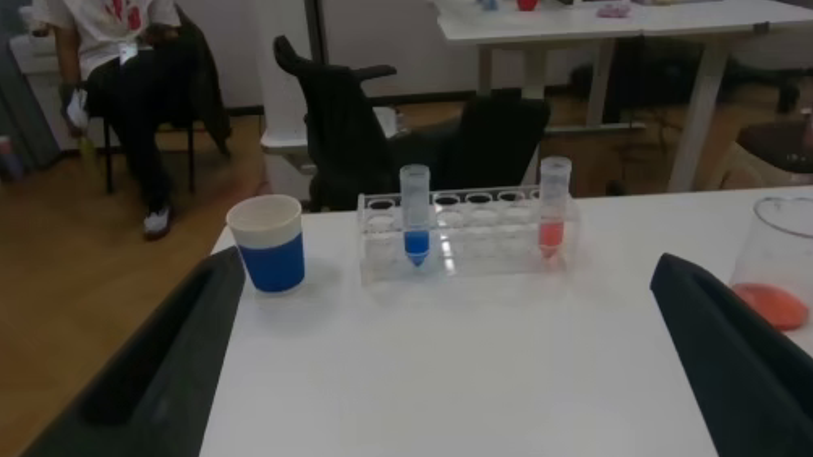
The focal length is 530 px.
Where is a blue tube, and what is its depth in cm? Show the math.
Pixel: (415, 209)
Opposite edges: (412, 164), (422, 264)
Size in pixels = √((422 - 412)² + (264 - 164)²) = 100 px
Actual size ≈ 10.9 cm
Depth = focal length × actual size / size in pixels = 530 × 10.9 / 100 = 57.8 cm
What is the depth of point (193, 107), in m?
2.463
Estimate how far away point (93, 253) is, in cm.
206.0
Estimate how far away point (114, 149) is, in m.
2.901
